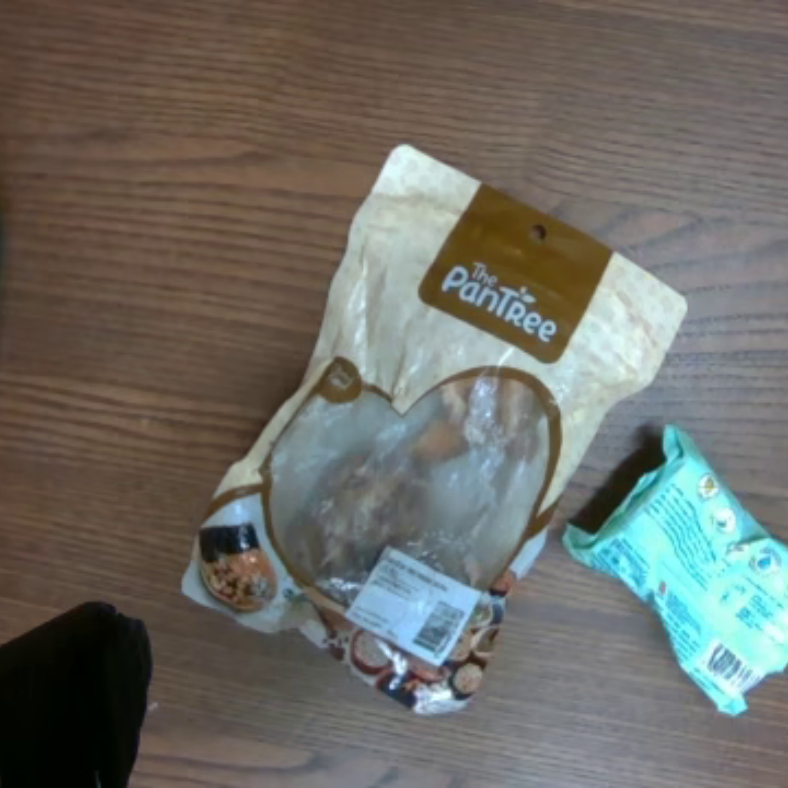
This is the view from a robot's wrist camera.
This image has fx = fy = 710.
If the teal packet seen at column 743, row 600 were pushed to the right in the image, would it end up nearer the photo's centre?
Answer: no
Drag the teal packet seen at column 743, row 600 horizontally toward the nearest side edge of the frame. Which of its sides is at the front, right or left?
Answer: right
